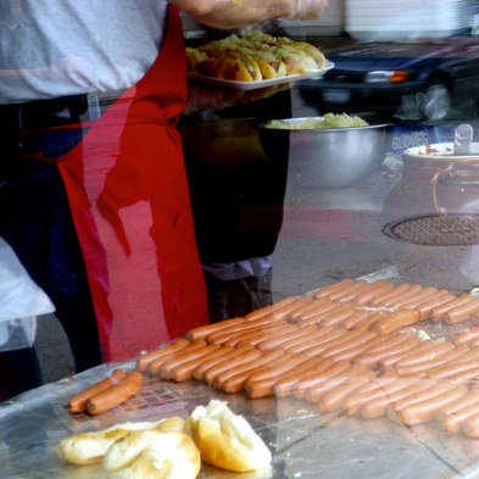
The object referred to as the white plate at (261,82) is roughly 25 cm long.
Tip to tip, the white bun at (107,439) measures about 16 cm.
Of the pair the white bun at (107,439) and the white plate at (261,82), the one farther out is the white plate.
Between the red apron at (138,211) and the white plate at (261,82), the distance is 30 cm.
